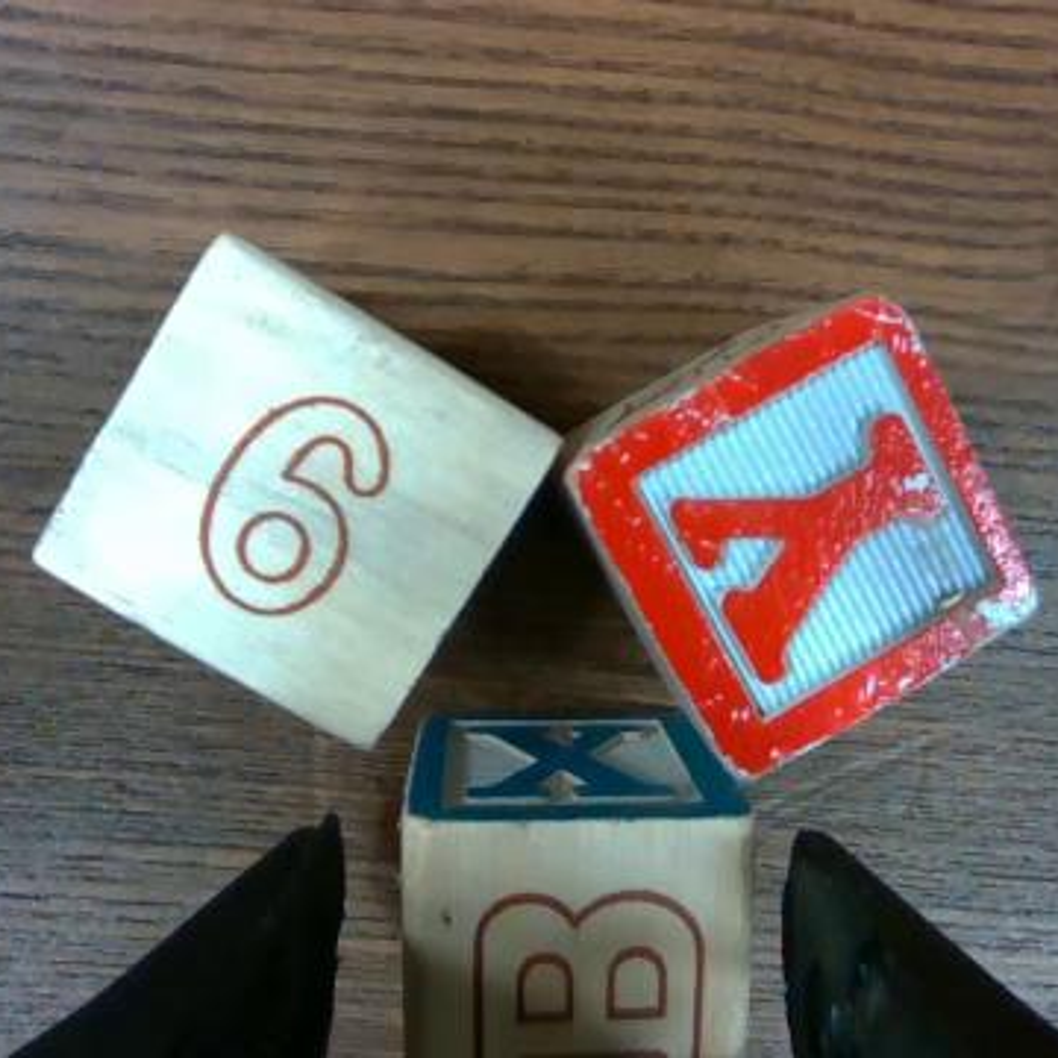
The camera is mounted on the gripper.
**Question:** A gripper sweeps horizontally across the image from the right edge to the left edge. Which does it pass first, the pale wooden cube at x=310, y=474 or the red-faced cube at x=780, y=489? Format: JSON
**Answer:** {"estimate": "the red-faced cube"}

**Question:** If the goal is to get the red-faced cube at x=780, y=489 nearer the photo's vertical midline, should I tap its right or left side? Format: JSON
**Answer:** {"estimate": "right"}

